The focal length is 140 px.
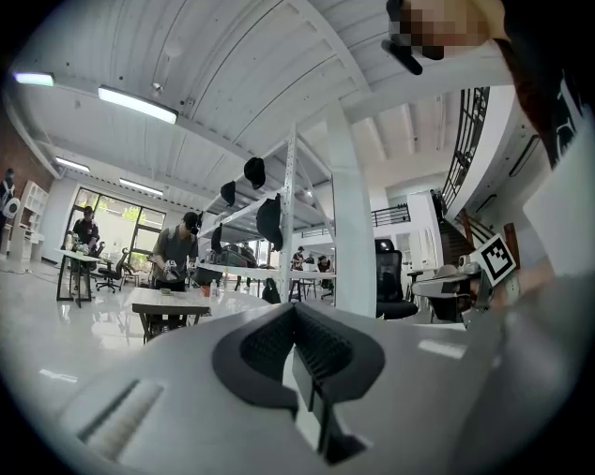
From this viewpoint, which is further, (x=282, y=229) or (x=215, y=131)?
(x=215, y=131)

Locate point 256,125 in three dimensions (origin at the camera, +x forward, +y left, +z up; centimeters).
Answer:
(168.6, 59.0, 164.5)

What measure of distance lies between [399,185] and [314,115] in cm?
534.0

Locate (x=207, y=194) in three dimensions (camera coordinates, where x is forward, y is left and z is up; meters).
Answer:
(3.464, 2.506, 1.206)

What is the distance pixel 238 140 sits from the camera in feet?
6.348

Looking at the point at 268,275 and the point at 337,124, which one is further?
the point at 337,124

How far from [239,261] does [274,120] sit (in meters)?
1.933

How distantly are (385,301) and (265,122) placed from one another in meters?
2.792

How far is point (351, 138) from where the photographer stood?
41.93 inches

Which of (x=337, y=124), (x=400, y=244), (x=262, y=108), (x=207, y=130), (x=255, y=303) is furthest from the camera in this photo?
(x=400, y=244)

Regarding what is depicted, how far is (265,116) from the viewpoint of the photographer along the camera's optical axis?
1556 mm

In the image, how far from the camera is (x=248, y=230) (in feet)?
5.109

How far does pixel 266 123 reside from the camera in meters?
1.665

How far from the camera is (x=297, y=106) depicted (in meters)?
1.412

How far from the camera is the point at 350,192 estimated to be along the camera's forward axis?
0.962 metres

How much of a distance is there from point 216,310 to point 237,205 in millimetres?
1372

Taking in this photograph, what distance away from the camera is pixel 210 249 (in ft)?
5.853

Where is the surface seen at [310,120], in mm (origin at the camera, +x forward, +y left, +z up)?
(1548, -175, 1557)

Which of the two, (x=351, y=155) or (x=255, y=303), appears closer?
(x=255, y=303)

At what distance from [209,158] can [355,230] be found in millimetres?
2939

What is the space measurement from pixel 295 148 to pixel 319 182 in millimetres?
616

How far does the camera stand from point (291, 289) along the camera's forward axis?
5.334 feet

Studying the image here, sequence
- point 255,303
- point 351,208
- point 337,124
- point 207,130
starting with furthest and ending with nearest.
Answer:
point 207,130 → point 337,124 → point 351,208 → point 255,303
